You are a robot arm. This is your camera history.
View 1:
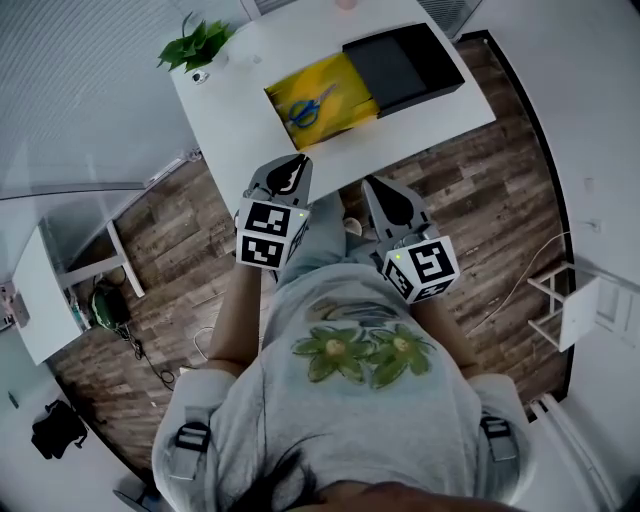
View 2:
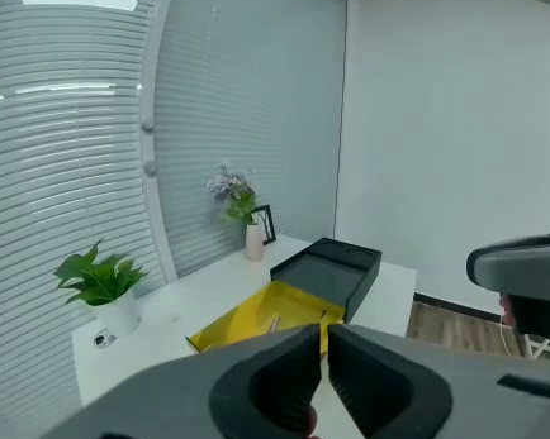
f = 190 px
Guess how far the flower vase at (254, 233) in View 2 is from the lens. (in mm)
It's about 627 millimetres away.
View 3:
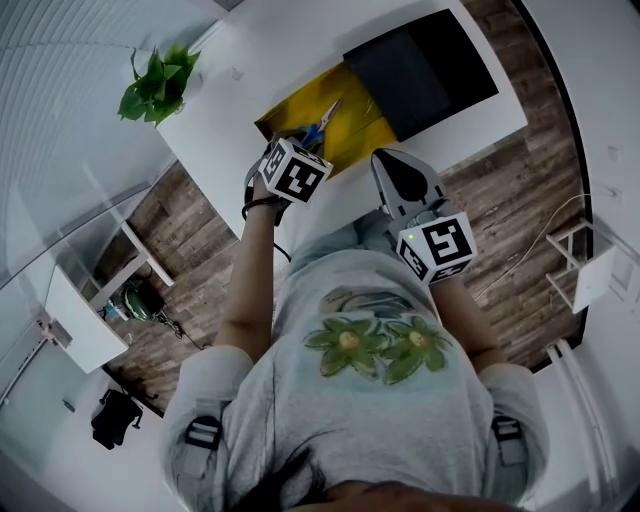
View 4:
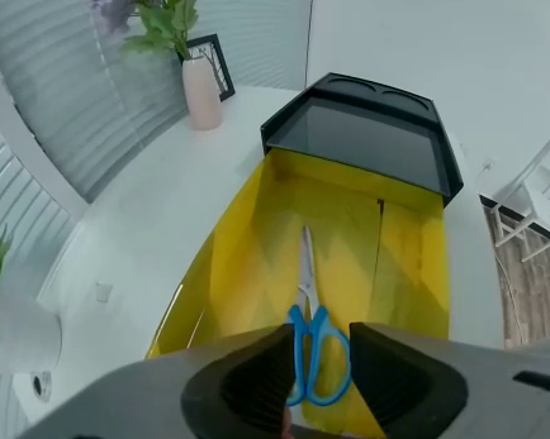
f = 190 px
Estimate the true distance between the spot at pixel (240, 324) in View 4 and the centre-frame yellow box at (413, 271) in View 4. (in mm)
That's roughly 172 millimetres.
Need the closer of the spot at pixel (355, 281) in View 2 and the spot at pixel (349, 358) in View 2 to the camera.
Looks like the spot at pixel (349, 358) in View 2.
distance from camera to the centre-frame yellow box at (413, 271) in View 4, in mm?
Roughly 153 millimetres.
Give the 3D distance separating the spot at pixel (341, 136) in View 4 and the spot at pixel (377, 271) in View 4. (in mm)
About 156 millimetres, straight-line.
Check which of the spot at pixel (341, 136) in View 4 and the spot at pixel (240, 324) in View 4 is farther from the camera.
The spot at pixel (341, 136) in View 4, by depth.
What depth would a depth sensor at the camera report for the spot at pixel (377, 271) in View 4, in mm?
I'd say 160 millimetres.
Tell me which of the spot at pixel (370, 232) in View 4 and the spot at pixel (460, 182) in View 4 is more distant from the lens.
Probably the spot at pixel (370, 232) in View 4.
